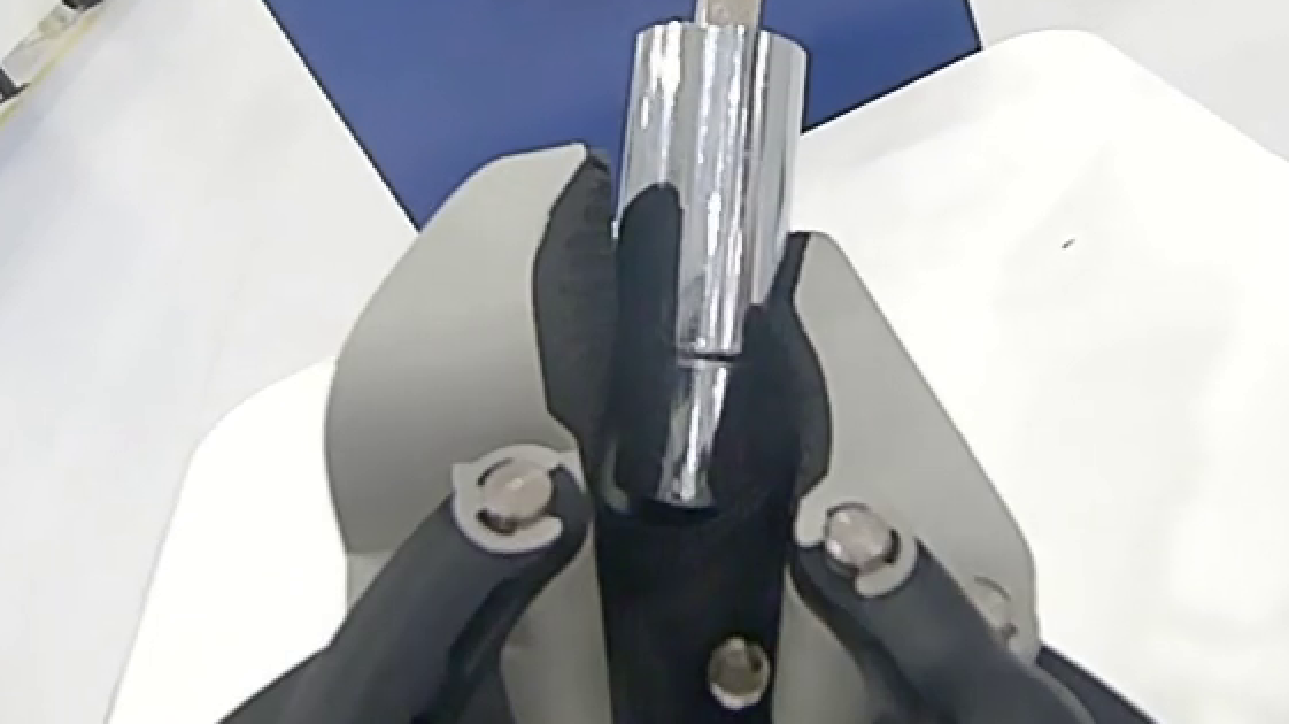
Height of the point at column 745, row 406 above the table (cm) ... 25.1
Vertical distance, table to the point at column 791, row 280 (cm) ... 25.5
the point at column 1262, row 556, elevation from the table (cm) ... 0.0
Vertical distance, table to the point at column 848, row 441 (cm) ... 25.2
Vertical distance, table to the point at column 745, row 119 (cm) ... 26.9
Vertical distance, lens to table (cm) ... 31.9
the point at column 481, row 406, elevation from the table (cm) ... 27.0
